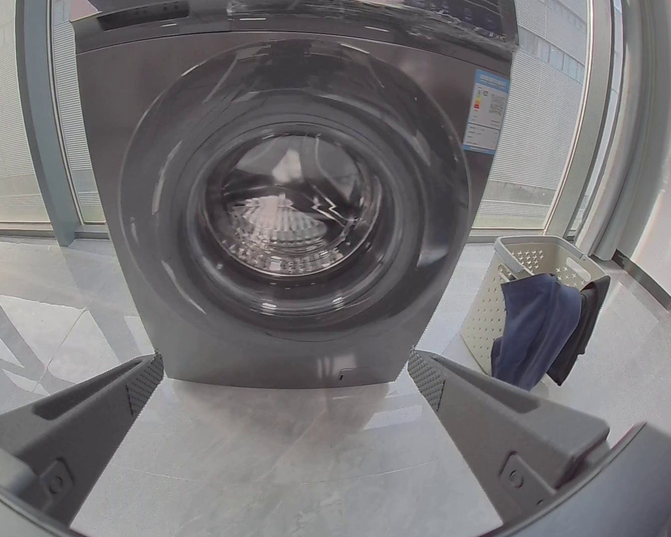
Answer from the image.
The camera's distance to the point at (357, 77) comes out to 232 millimeters.
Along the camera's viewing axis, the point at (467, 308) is 1008 millimeters out.
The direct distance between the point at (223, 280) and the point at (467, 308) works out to 932 millimeters.
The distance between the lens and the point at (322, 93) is 239 millimeters.
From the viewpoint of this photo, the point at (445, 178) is 316 millimeters away.
